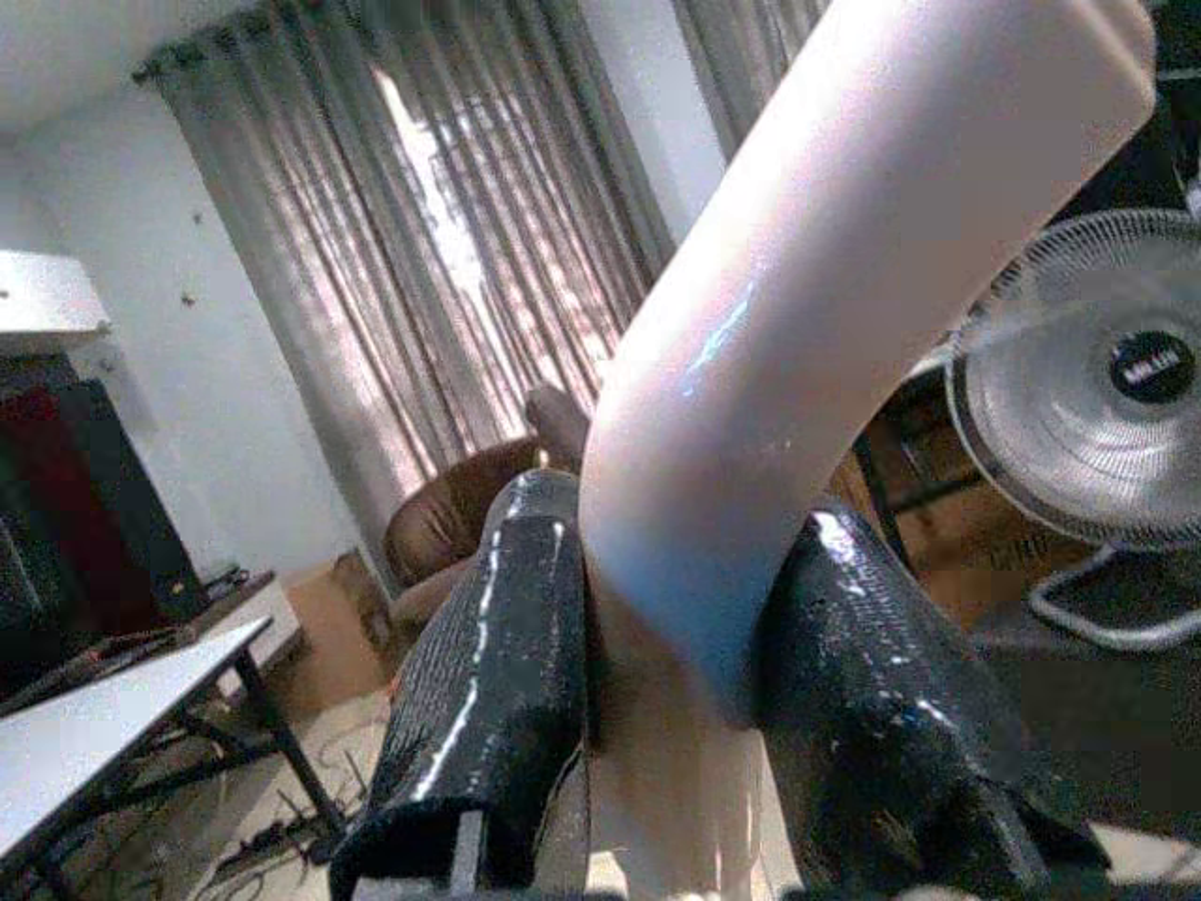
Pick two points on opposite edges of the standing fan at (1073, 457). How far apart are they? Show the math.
Real span ≈ 52.2 cm
Edge pixels: (1073, 220), (1073, 631)
Span in the image = 631 - 220 = 411 px
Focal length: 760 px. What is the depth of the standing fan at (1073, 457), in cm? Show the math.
Depth = focal length * real span / span in the image = 760 * 52.2 / 411 = 96.5 cm
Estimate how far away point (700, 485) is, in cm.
6.5
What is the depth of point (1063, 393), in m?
0.935
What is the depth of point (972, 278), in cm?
6.3
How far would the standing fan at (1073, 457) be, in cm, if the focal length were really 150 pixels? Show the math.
Depth = focal length * real span / span in the image = 150 * 52.2 / 411 = 19.1 cm
